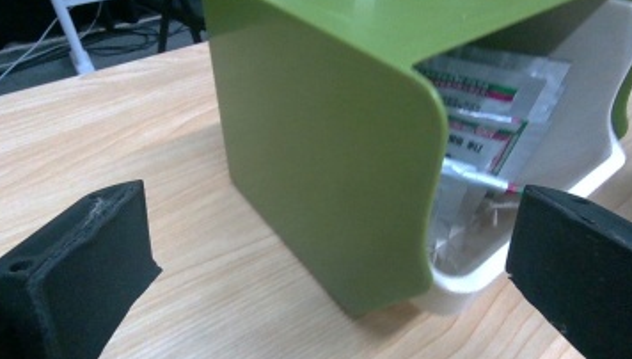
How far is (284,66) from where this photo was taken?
14.1 centimetres

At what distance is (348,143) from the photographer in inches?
4.99

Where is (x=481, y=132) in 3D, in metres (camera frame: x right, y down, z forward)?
(0.076, -0.021, 0.181)

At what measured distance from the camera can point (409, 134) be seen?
0.339ft

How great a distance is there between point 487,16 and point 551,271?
3.33 inches

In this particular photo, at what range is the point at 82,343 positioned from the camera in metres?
0.064

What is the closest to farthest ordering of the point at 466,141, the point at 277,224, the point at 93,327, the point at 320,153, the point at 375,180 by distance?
1. the point at 93,327
2. the point at 375,180
3. the point at 320,153
4. the point at 466,141
5. the point at 277,224

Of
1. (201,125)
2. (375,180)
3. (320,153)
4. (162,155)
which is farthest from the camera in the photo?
(201,125)

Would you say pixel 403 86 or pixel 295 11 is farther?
pixel 295 11

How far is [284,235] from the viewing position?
8.25 inches

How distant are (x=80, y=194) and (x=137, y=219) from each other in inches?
7.51

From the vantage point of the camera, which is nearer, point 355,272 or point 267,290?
point 355,272

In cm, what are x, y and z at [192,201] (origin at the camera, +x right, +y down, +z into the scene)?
(-7.7, 1.4, 23.7)

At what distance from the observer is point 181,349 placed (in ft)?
0.559

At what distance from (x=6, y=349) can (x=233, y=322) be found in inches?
5.26

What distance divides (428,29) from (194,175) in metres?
0.182

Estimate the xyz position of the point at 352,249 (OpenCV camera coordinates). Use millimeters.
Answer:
(14, 28, 153)

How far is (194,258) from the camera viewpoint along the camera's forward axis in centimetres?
20.6

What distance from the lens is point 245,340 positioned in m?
0.175

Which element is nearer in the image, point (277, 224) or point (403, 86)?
point (403, 86)

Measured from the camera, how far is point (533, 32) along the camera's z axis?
193mm

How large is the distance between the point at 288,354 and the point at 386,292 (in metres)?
0.059

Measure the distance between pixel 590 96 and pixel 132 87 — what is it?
32.7cm
